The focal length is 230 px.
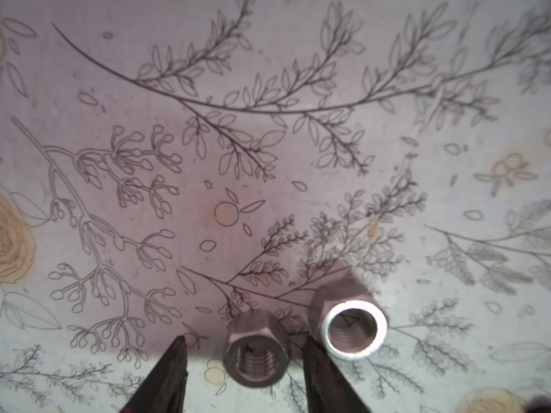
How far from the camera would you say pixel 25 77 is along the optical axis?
0.069 meters

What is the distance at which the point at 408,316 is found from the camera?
0.320 feet

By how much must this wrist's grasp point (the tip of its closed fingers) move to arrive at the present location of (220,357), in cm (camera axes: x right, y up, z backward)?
(-1.1, -0.7, -0.5)

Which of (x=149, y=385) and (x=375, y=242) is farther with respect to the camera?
(x=375, y=242)

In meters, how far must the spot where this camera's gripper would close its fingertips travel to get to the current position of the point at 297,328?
0.023

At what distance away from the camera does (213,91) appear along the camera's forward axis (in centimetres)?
7.5

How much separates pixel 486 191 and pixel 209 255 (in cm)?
9.9

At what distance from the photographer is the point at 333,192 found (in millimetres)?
85

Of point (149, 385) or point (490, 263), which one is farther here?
point (490, 263)

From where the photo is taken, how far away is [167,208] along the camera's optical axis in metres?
0.082

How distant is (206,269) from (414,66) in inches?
3.72

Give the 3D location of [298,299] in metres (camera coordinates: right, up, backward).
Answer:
(0.008, -0.035, -0.093)

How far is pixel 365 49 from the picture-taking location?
0.253ft

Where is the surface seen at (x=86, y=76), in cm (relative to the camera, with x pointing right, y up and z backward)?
(-6.3, 4.1, -7.1)

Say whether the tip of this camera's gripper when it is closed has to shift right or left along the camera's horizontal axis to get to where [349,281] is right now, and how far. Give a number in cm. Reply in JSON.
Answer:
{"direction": "right", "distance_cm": 4.1}

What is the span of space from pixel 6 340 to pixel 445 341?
0.624ft

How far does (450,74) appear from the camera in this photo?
3.18 inches

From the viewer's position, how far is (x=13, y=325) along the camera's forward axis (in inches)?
3.39

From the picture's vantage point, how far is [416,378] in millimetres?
104

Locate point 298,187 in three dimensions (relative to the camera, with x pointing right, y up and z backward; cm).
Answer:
(0.7, 0.6, -8.4)

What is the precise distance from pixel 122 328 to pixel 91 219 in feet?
0.151

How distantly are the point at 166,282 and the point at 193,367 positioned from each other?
1.55 inches

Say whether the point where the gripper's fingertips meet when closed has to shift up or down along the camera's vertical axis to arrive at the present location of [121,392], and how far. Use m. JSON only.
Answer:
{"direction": "down", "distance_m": 0.026}

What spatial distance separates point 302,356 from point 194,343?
0.151ft
